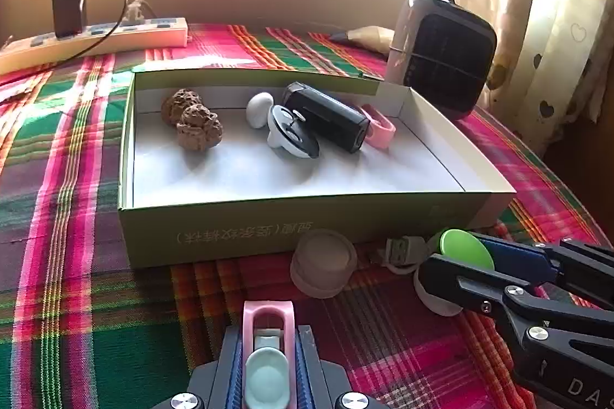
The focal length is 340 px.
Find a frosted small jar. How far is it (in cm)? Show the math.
Location: (323, 262)
Edges: (304, 293), (340, 233)
Apparent span = √((340 - 304)² + (293 - 233)²) = 70 px
Physical span ≈ 3.1 cm
Distance from the camera = focal length · physical span / apparent span = 340 · 3.1 / 70 = 15.1 cm
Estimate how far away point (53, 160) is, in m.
0.183
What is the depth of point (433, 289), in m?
0.138
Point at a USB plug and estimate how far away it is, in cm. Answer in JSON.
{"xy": [400, 251], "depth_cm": 15.7}
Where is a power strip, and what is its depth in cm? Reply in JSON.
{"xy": [88, 39], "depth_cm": 29.7}
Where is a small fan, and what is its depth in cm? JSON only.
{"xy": [444, 51], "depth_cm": 26.6}
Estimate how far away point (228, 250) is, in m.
0.146
